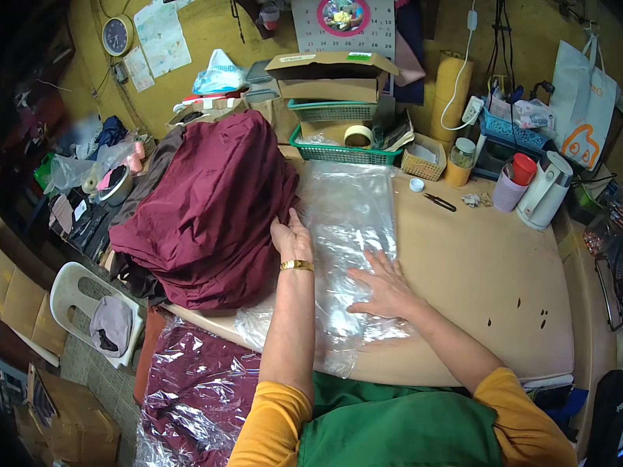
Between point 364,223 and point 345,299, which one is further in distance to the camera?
point 364,223

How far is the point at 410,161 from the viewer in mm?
608

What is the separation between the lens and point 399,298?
0.39 meters

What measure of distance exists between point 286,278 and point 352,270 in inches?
6.83

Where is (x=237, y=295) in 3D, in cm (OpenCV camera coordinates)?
(-14.0, 11.5, 42.3)

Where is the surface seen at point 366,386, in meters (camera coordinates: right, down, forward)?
(0.110, 0.316, 0.412)

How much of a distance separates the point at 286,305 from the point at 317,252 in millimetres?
202

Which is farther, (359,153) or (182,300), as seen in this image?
(359,153)

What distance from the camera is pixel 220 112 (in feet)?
2.34

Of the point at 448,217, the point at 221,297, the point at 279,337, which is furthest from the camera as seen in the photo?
the point at 448,217

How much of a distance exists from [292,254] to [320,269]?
12.9cm

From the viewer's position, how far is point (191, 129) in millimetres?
490

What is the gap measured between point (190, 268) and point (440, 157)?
0.74m

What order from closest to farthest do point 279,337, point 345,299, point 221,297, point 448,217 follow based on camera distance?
point 279,337
point 221,297
point 345,299
point 448,217

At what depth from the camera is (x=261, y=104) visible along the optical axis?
654 mm

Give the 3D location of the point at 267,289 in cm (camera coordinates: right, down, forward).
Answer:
(-9.2, 11.6, 47.8)

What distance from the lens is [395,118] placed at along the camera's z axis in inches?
27.15

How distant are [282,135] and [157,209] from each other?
19.60 inches

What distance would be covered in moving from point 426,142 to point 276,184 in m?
0.50

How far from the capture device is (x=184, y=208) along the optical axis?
40.8 cm

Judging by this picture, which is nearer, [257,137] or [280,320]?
[280,320]

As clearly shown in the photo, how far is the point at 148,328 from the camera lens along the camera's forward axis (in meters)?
0.59

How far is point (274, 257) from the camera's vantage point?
461 millimetres
